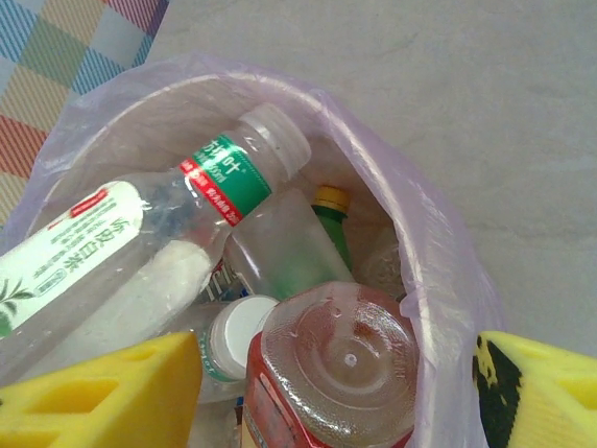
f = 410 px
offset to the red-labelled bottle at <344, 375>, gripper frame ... 0.4 cm to the right, 4.6 cm down and 3.4 cm forward.
